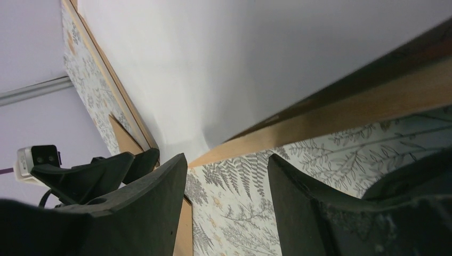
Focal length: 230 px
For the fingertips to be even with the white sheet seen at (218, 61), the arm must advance 0.083 m.
